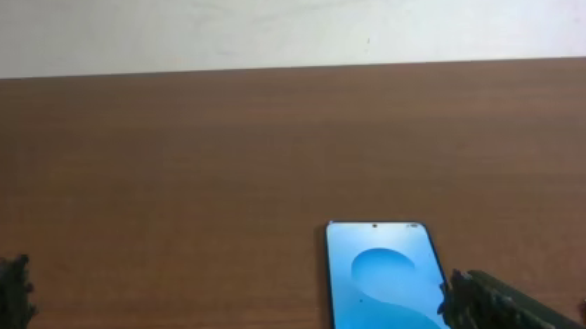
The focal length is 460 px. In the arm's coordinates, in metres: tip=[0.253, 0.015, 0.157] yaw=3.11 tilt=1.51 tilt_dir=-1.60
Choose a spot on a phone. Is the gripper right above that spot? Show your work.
Phone: pixel (384, 273)
Where the gripper would land: below the picture
Error right in the picture ≈ 0.081 m
Error up in the picture ≈ 0.148 m
Picture right, in the arm's axes = (cos(yaw), sin(yaw)) = (cos(3.11), sin(3.11)) = (-1.000, 0.032)
Picture up, in the arm's axes = (-sin(yaw), cos(yaw)) = (-0.032, -1.000)
Move = error right × picture right + error up × picture up = 0.081 × (-1.000, 0.032) + 0.148 × (-0.032, -1.000) = (-0.086, -0.145) m
New position = tip + move = (0.253, 0.015) + (-0.086, -0.145) = (0.167, -0.130) m
Distance to move = √((-0.086)² + (-0.145)²) = 0.169 m
Lined up (within 0.02 m)? 0.169 ≥ 0.02, so no
